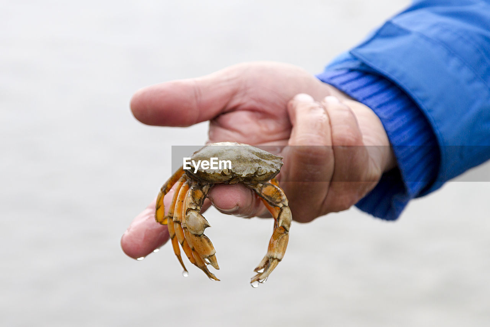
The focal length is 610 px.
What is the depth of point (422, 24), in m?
0.470
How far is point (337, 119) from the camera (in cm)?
39.4
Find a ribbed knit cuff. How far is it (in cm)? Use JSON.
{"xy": [399, 136], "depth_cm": 43.5}
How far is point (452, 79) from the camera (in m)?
0.437
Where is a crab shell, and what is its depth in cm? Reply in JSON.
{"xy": [240, 163], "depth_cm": 32.7}
